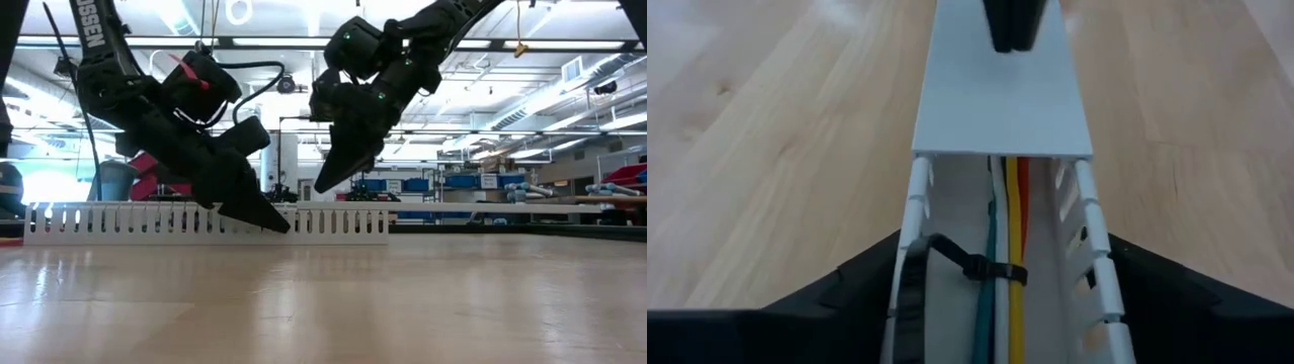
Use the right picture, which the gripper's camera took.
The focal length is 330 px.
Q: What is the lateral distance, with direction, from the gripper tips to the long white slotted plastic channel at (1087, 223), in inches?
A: 0.8 inches to the right
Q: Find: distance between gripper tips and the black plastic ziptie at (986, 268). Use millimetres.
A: Approximately 10 millimetres
